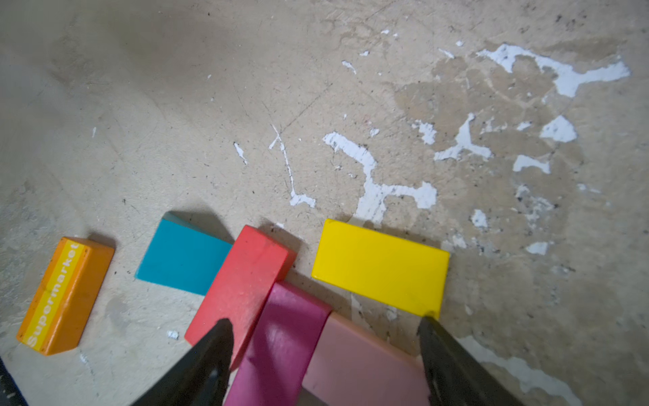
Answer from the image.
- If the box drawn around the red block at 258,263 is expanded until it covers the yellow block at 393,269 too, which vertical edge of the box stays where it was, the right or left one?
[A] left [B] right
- A
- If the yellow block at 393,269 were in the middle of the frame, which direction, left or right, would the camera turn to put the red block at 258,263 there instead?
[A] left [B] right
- A
